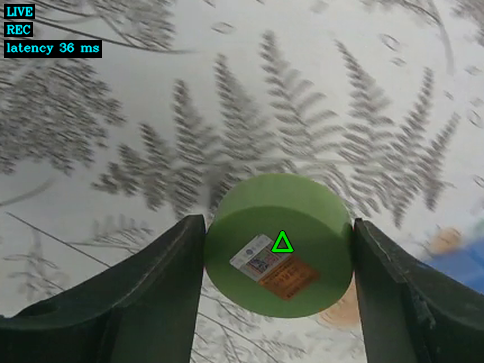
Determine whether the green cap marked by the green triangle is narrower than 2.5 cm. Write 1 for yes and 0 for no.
0
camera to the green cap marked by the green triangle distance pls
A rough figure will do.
13 cm
